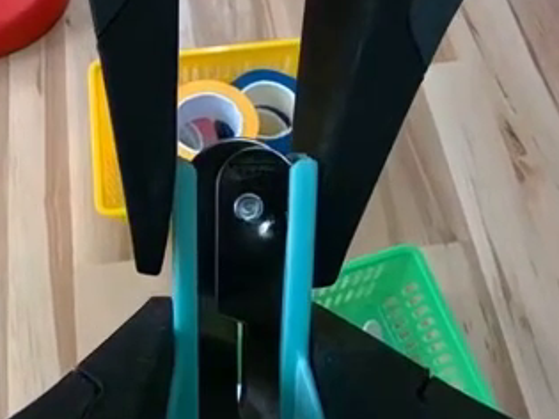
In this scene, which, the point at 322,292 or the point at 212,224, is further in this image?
the point at 322,292

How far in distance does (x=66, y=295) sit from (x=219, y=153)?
30.3cm

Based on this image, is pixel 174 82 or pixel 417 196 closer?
pixel 174 82

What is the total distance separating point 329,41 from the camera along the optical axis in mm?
95

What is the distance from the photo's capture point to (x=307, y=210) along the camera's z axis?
87mm

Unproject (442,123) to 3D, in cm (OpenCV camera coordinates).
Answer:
(11.6, -6.2, 44.6)

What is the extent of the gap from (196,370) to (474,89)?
1.379 ft

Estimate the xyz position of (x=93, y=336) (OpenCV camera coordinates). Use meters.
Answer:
(-0.117, 0.080, 0.346)

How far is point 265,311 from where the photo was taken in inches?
3.61

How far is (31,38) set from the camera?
430 mm

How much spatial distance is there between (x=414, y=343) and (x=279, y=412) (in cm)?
27.3

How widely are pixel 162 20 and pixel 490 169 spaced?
39.1cm

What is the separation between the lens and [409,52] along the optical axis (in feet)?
0.281

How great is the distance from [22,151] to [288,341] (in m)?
0.364

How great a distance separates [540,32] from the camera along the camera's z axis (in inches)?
19.46

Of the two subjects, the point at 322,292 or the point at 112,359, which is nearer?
the point at 112,359

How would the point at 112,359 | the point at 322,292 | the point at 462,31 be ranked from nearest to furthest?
the point at 112,359 → the point at 322,292 → the point at 462,31

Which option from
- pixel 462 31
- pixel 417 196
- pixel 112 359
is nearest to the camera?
pixel 112 359

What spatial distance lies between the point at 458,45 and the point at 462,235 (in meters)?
0.162

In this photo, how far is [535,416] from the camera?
1.186ft

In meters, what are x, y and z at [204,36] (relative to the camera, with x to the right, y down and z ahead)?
(-0.060, -0.136, 0.456)

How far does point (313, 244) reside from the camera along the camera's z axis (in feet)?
0.290

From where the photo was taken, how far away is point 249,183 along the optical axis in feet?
0.291
